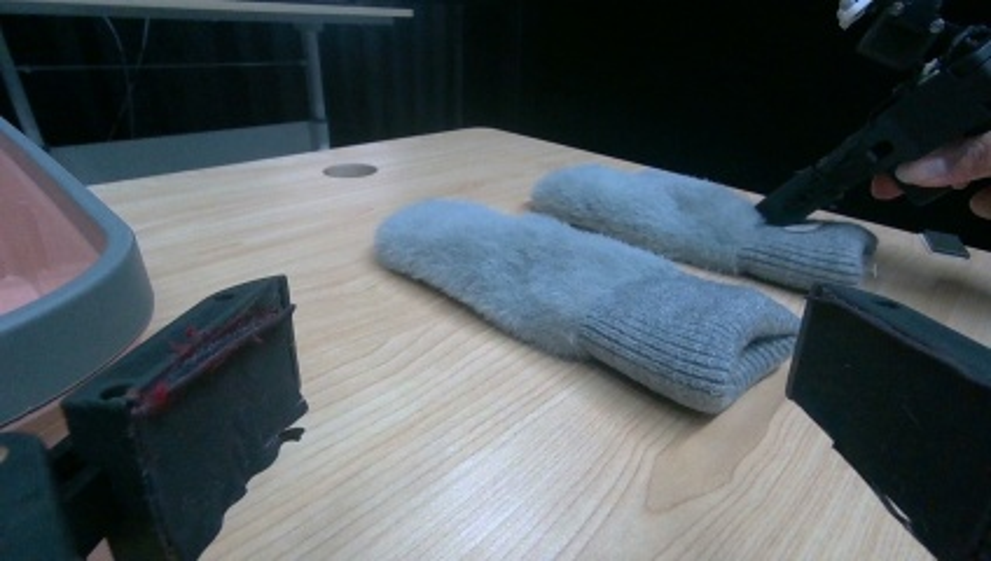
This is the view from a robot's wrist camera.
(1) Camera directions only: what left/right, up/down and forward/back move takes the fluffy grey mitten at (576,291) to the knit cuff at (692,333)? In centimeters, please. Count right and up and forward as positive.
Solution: [3.6, -1.5, -4.3]
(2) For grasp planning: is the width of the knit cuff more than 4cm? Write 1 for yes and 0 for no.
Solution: 1
